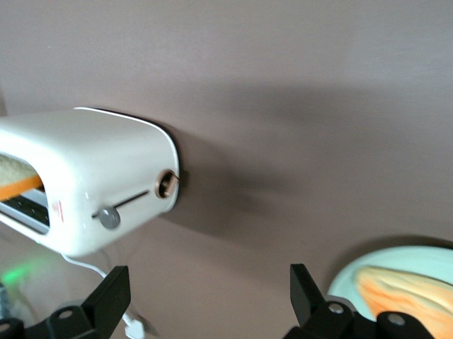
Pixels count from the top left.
[request] Along the gripper's axis, how far is the toaster near (106,159) ahead of the jaws in centimetres?
[reply] 13.0 centimeters
[request] The gripper must shift which way to line up with the toaster near (106,159), left or right?
[reply] Left
[request] If I want the jaws centered on the toaster near (106,159) vertically in the wrist view, how far up or down do I go in centimetres?
[reply] 4.8 centimeters up
